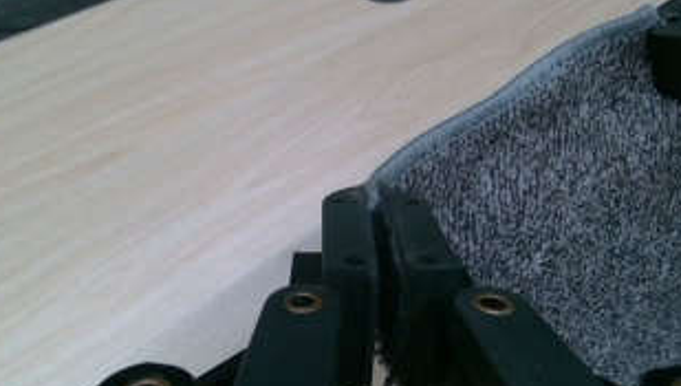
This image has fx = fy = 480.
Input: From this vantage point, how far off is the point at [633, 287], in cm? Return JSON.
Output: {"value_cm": 18.7}
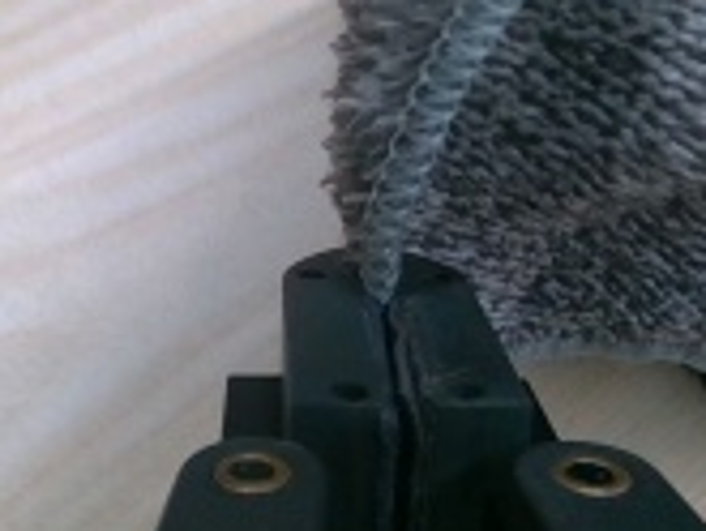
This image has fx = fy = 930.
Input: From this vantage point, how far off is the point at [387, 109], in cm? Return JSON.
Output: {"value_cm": 9.6}
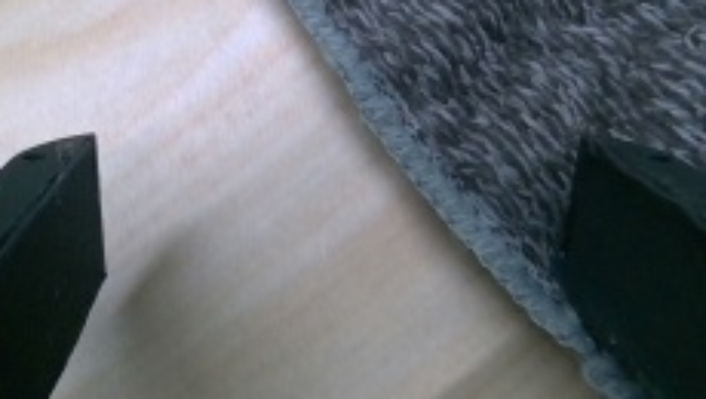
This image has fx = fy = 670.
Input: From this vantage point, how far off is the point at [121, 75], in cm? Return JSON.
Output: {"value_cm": 12.1}
